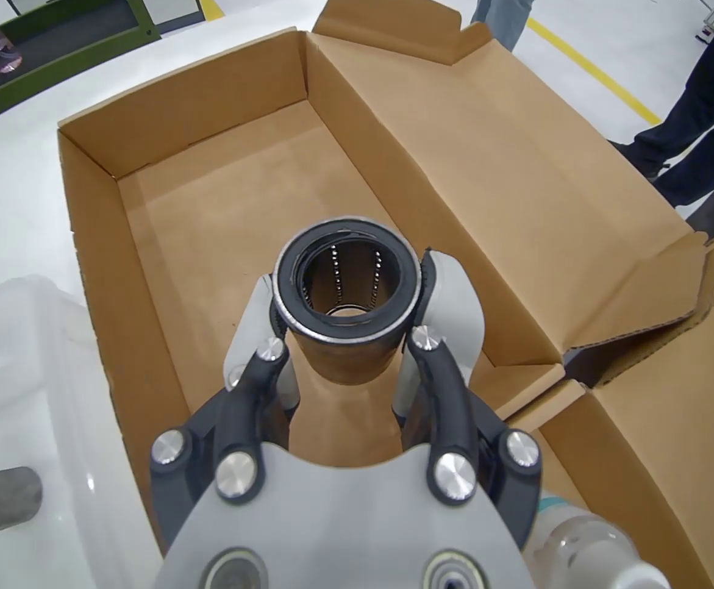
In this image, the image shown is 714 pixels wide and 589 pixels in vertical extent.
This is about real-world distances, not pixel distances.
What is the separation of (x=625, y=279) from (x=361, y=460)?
0.805 feet

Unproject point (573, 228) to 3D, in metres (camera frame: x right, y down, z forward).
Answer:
(0.172, -0.052, 0.220)

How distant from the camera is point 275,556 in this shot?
0.049 meters

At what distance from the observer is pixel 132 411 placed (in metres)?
0.152

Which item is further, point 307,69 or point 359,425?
point 307,69

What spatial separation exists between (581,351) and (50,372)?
249 mm

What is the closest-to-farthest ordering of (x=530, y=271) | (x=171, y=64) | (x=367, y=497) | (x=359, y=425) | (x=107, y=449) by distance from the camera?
1. (x=367, y=497)
2. (x=107, y=449)
3. (x=530, y=271)
4. (x=359, y=425)
5. (x=171, y=64)

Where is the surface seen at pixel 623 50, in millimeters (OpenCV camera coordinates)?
(1471, -1335, 1337)

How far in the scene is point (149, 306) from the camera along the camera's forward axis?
21.8 cm

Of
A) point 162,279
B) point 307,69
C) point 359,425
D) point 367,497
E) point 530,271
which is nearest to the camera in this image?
point 367,497

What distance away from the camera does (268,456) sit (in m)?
0.064

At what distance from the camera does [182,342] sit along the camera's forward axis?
8.53 inches

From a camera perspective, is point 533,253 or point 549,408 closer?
point 549,408

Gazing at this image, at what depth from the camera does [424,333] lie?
91 millimetres

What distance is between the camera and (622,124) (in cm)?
112.8

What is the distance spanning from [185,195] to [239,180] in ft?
0.161

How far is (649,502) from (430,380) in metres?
0.168

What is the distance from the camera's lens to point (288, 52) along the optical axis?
235 mm

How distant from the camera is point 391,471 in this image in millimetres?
61

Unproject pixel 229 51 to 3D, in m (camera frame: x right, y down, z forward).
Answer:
(-0.104, -0.197, 0.215)

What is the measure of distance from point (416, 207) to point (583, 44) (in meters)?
2.040

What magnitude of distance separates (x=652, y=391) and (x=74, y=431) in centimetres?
28.5

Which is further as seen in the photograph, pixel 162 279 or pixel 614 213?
pixel 614 213
